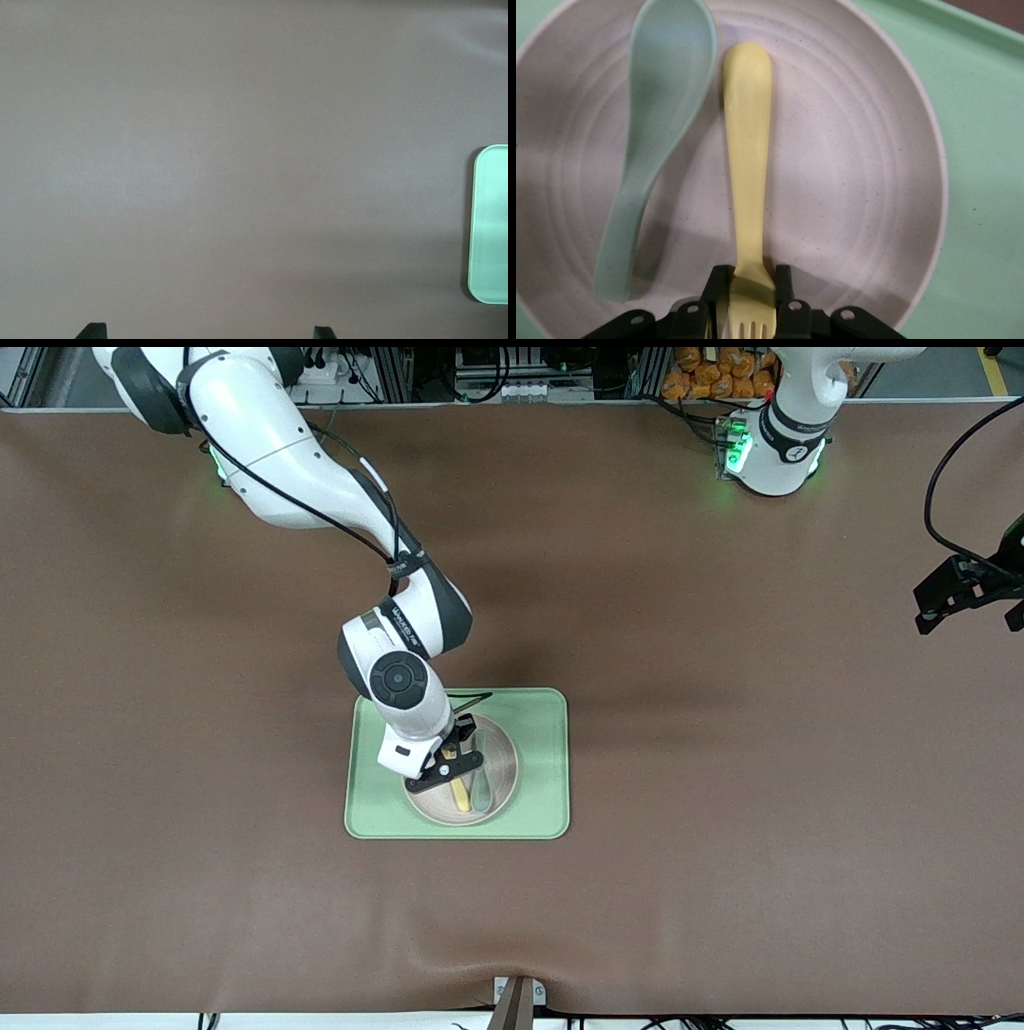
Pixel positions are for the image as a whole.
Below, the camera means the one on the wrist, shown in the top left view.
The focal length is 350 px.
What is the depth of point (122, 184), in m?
0.611
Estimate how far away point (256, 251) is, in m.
0.604
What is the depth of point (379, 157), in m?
0.591
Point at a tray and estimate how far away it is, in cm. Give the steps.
Location: (495, 223)
Opposite edges: (492, 145), (492, 304)
Span in pixels = 304 - 145 = 159 px
Actual span: about 26.5 cm
Depth = focal length * actual span / span in pixels = 350 * 26.5 / 159 = 58.3 cm
